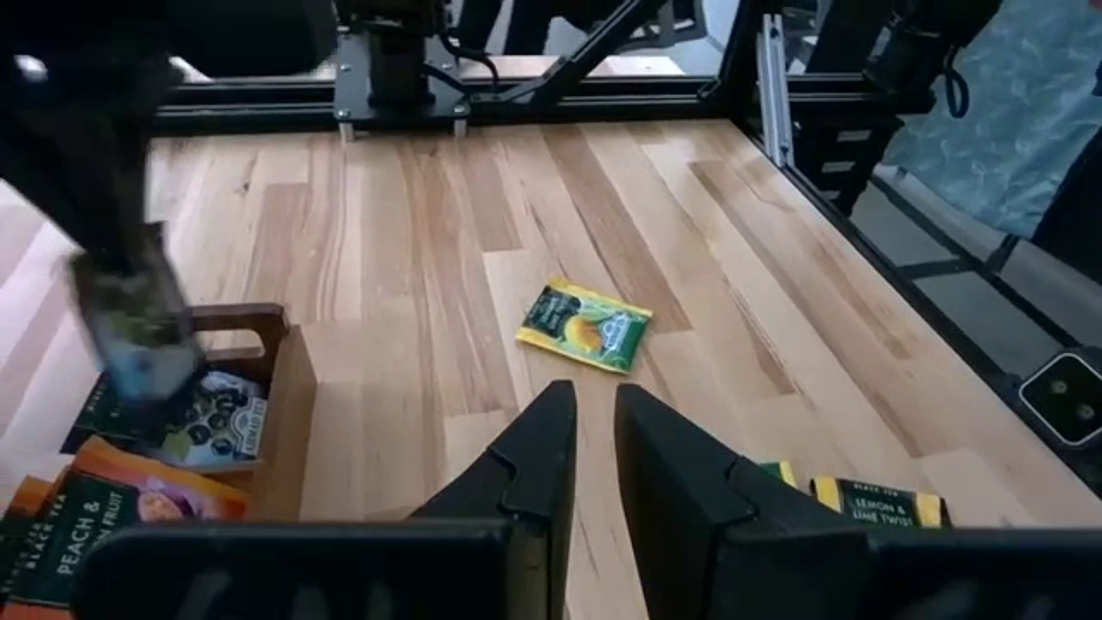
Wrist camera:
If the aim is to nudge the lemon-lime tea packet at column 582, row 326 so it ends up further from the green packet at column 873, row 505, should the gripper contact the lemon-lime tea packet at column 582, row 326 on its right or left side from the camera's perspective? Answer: right
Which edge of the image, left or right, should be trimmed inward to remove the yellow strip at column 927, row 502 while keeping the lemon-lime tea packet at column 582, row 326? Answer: right
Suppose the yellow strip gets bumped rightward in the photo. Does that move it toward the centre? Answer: no
